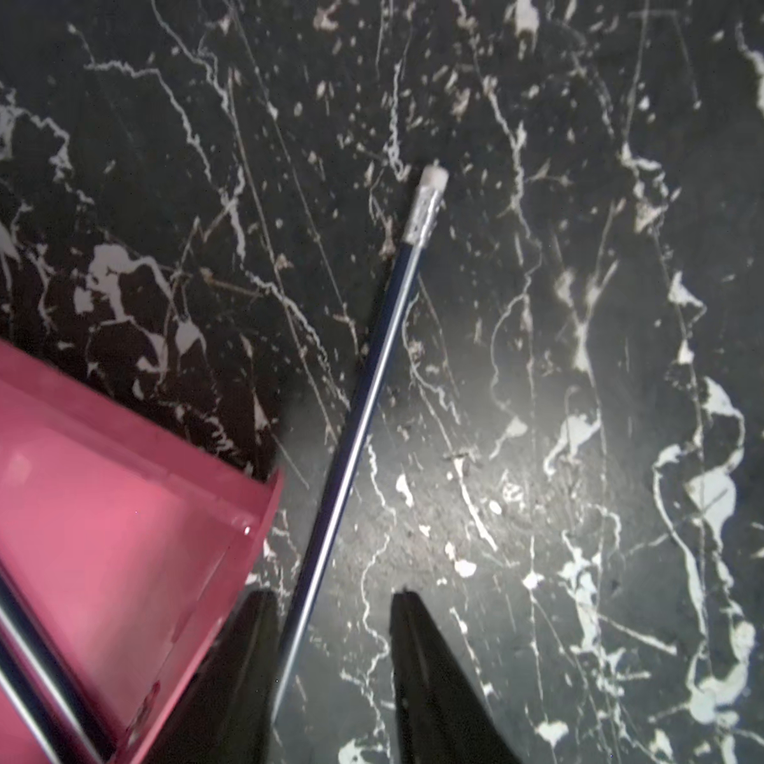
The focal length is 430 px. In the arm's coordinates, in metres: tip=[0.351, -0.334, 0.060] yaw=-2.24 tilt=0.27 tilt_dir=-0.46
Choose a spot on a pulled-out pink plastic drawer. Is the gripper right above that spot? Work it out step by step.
Pulled-out pink plastic drawer: pixel (122, 526)
Where the gripper would land: (345, 509)
Gap right in the image: about -0.074 m
Gap up in the image: about -0.006 m
Image right, in the arm's axes = (cos(yaw), sin(yaw)) = (cos(-2.24), sin(-2.24)) = (-0.620, -0.784)
Image up, in the arm's axes = (-sin(yaw), cos(yaw)) = (0.784, -0.620)
Move = gap right * image right + gap up * image up = -0.074 * (-0.620, -0.784) + (-0.006) * (0.784, -0.620) = (0.041, 0.062) m
Goal = tip + move = (0.351, -0.334) + (0.041, 0.062) = (0.392, -0.272) m
Length of the move = sqrt(0.041^2 + 0.062^2) = 0.074 m
Lined up (within 0.02 m)? 0.074 >= 0.02, so no
